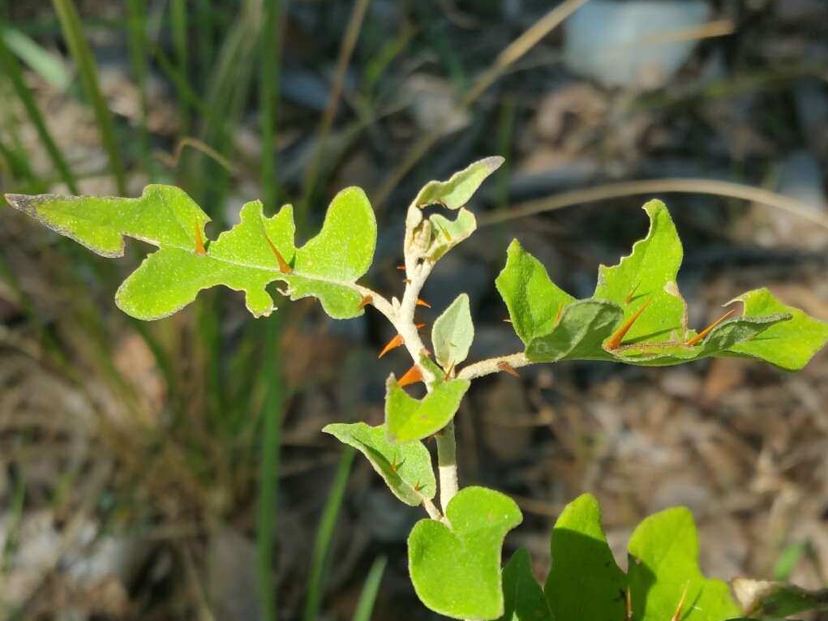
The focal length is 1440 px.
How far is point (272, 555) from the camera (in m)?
0.505
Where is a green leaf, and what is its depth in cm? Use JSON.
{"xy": [647, 312], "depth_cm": 26.0}
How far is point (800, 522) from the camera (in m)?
0.539
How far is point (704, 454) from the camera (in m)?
0.558
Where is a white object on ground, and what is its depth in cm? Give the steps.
Pixel: (634, 38)
Endpoints: (564, 53), (709, 22)
Apparent size = sqrt((709 - 564)**2 + (53 - 22)**2) = 148 px
True size ~ 7.0 cm
Distance = focal length * true size / apparent size = 1440 * 7.0 / 148 = 68.1 cm
